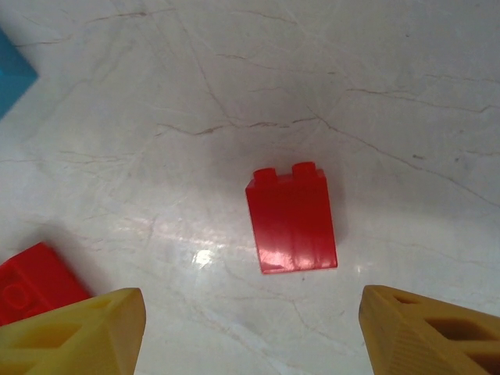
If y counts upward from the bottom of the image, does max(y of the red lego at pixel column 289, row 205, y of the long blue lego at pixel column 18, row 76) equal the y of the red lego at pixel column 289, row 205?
No.
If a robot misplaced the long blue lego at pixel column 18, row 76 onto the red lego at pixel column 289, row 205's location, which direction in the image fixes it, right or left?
Left.
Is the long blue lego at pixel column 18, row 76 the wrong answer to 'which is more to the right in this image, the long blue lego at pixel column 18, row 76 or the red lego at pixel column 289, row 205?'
Yes.
